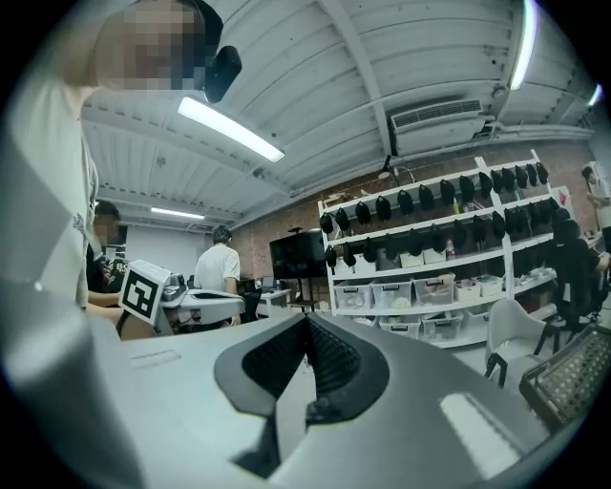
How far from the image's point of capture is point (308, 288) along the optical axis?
243.3 centimetres

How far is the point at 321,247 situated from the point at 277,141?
157.2 cm

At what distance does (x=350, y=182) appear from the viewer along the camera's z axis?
2.259 m

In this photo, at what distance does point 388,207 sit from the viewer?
131.8 cm

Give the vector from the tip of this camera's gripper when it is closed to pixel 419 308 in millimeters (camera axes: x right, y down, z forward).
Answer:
(1104, 588, 1029)

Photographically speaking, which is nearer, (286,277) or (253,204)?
(286,277)

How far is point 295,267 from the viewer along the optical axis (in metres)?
2.250

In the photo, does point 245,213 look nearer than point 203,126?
No

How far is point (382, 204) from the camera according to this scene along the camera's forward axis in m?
1.327

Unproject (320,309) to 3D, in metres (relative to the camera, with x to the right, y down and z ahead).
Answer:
(0.219, 1.167, 2.368)

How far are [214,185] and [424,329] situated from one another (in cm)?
384.8

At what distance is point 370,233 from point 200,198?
3.469m

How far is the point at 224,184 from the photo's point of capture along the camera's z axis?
2.460 m

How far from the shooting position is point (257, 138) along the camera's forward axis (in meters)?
1.199

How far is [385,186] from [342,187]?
27.98 inches

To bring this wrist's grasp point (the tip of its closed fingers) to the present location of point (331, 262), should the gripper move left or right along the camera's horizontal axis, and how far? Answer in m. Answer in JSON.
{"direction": "right", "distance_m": 0.283}

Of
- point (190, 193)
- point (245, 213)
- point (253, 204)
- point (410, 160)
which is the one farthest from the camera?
point (245, 213)

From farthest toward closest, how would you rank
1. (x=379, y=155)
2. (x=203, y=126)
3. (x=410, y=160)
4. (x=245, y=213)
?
1. (x=245, y=213)
2. (x=379, y=155)
3. (x=410, y=160)
4. (x=203, y=126)

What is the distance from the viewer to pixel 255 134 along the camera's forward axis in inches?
45.52

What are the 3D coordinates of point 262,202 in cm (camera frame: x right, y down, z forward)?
(-116.9, -102.2, 353.3)

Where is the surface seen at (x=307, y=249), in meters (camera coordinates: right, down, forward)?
(0.003, 0.102, 2.111)

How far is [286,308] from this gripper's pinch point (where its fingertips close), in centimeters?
291.1

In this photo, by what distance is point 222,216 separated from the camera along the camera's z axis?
3.593 m

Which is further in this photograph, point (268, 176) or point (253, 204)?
point (253, 204)

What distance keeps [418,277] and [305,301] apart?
1612 mm

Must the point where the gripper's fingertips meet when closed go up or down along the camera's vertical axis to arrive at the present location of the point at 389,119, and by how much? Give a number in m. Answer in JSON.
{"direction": "up", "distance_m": 1.578}

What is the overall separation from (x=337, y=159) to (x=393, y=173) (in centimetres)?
107.9
